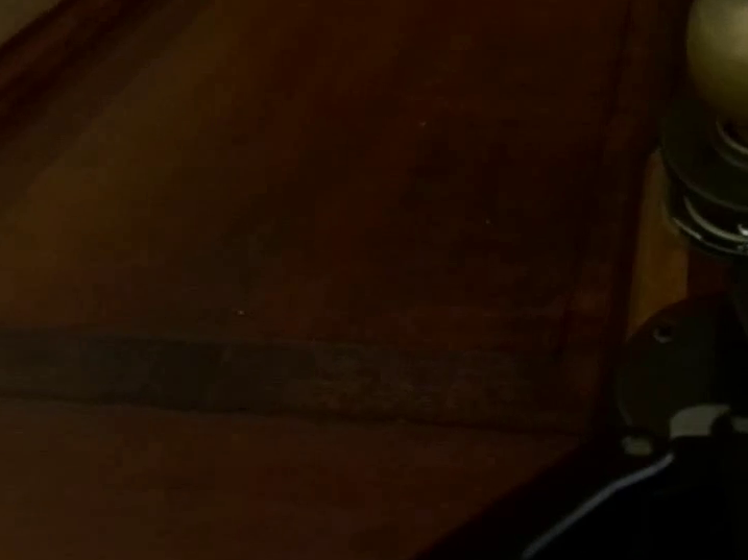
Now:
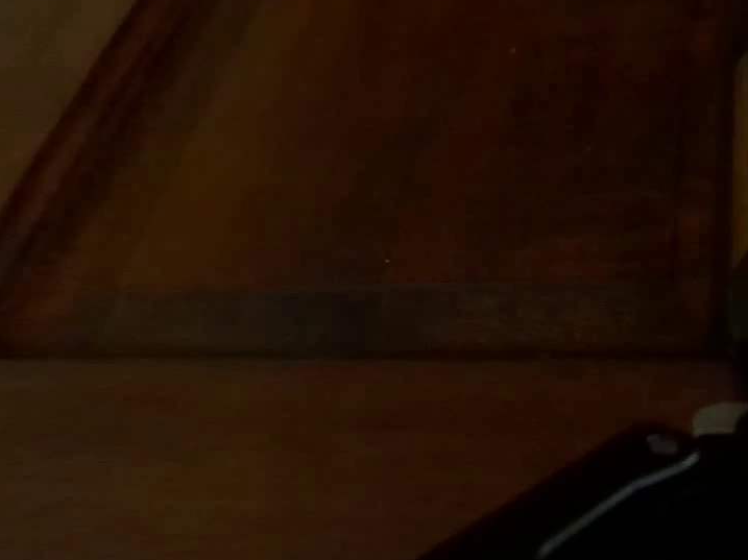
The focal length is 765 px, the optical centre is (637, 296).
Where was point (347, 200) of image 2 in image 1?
[211, 247]
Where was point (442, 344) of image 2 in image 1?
[287, 406]
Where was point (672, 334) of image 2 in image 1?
[552, 414]
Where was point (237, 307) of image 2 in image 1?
[48, 346]
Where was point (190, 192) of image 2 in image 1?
[27, 221]
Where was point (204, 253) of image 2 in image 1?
[25, 286]
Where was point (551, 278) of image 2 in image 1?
[426, 346]
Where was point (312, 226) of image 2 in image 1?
[162, 269]
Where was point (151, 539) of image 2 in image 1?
out of view
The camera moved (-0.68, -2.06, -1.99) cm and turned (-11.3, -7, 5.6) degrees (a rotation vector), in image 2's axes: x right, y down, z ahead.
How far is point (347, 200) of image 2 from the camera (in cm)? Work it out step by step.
In image 1: (211, 247)
Lens distortion: small
Corrected for the turn = (211, 247) rotated by (11.3, 7, -5.6) degrees = (307, 136)
Disparity in y = 136 - 200 = -64 px
Pixels from centre = 136 - 296 = -160 px
Depth = (focal length * move down - pixels from centre * move ahead) / disparity = (765 * (-2.06) - (-160) * (-1.99)) / (-64) = (-1575.9 - 318.4) / (-64) = -1894.3 / (-64) = 29.6 cm
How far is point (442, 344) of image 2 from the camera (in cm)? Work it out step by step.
In image 1: (287, 406)
Lens distortion: small
Corrected for the turn = (287, 406) rotated by (11.3, 7, -5.6) degrees = (402, 280)
Disparity in y = 280 - 344 = -64 px
Pixels from centre = 280 - 296 = -16 px
Depth = (focal length * move down - pixels from centre * move ahead) / disparity = (765 * (-2.06) - (-16) * (-1.99)) / (-64) = (-1575.9 - 31.84) / (-64) = -1607.74 / (-64) = 25.1 cm
